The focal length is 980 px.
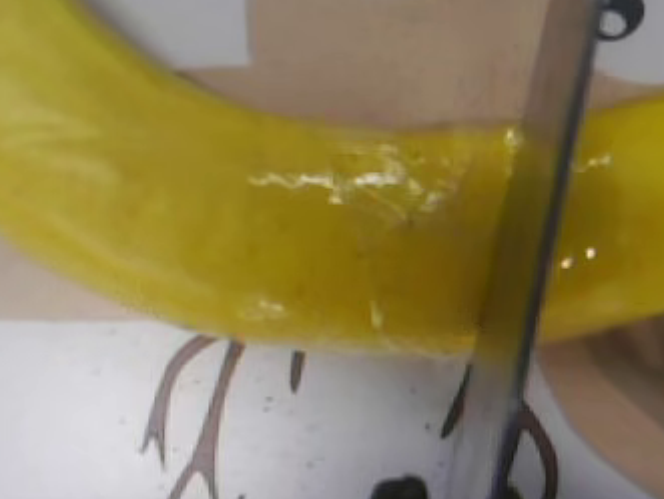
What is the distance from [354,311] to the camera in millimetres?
132

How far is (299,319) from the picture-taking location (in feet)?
0.43

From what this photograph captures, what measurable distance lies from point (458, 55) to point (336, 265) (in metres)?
0.05

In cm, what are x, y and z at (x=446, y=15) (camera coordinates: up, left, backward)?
(3.8, -1.8, -16.0)

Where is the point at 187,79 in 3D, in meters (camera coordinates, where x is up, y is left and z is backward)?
(0.026, 0.022, -0.158)

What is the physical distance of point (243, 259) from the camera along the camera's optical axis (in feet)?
0.43

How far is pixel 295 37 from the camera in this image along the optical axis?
0.521 feet

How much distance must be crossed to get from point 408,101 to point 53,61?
5.4 centimetres

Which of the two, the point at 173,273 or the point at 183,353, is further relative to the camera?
the point at 183,353

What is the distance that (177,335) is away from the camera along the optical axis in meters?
0.15

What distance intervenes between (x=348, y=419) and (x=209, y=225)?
41 millimetres

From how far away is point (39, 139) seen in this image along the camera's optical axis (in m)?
0.13

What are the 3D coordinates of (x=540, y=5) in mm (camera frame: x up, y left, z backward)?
(40, -34, -160)

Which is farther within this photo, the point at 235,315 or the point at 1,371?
the point at 1,371

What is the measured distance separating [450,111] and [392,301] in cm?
4.0

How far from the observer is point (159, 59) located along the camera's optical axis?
0.519 feet

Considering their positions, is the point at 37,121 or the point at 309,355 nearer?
the point at 37,121

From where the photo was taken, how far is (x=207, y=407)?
0.501 ft

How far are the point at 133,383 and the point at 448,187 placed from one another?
0.06 metres

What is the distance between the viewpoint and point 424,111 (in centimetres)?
15.8

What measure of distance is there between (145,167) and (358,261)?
30 mm
